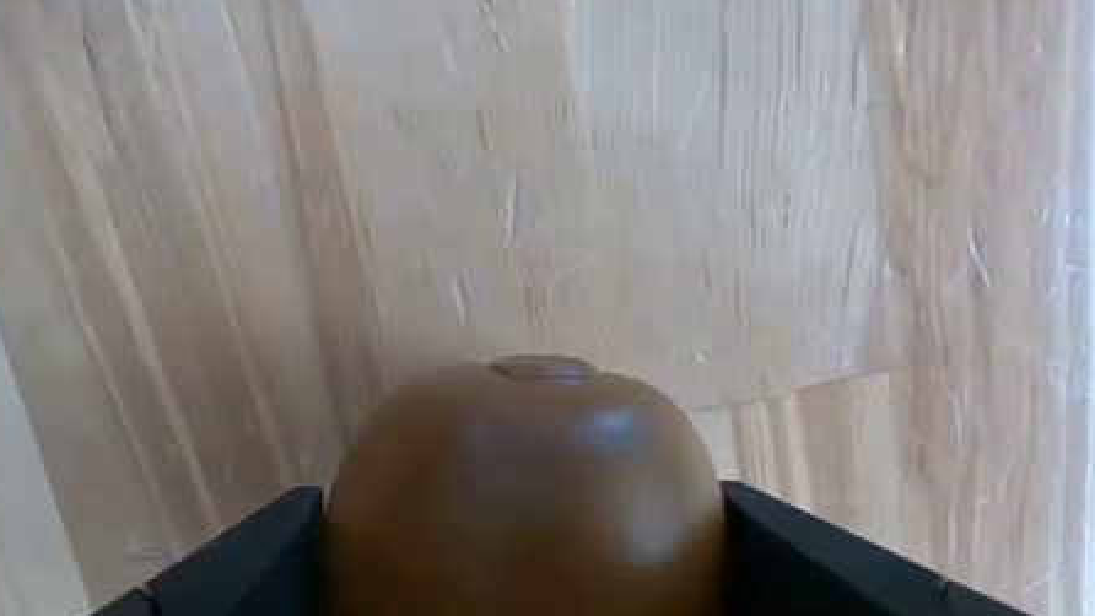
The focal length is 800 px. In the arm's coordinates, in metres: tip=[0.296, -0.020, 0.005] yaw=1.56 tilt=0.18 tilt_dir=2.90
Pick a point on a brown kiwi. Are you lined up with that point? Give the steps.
Brown kiwi: at (526, 558)
Where the gripper would land: (529, 513)
Error right in the image ≈ -0.003 m
Error up in the image ≈ 0.004 m
Image right, in the arm's axes = (cos(yaw), sin(yaw)) = (cos(1.56), sin(1.56)) = (0.011, 1.000)
Image up, in the arm's axes = (-sin(yaw), cos(yaw)) = (-1.000, 0.011)
Move = error right * image right + error up * image up = -0.003 * (0.011, 1.000) + 0.004 * (-1.000, 0.011) = (-0.004, -0.003) m
Goal = tip + move = (0.296, -0.020) + (-0.004, -0.003) = (0.292, -0.023) m
Length of the move = sqrt((-0.004)^2 + (-0.003)^2) = 0.005 m
Lined up (within 0.02 m)? 0.005 < 0.02, so yes
